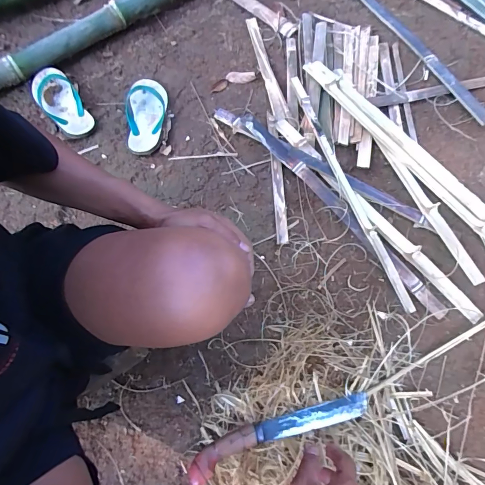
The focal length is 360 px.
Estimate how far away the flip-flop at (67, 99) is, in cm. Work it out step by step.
Edges: (38, 72), (88, 135)
Real span ≈ 21.3 cm
Span in pixels = √((88 − 38)² + (135 − 72)²) = 80 px
Depth = focal length × real span / span in pixels = 360 × 21.3 / 80 = 95.8 cm
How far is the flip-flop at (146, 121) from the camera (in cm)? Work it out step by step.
Edges: (151, 79), (136, 154)
Real span ≈ 20.2 cm
Span in pixels = √((151 − 136)² + (154 − 79)²) = 76 px
Depth = focal length × real span / span in pixels = 360 × 20.2 / 76 = 95.7 cm
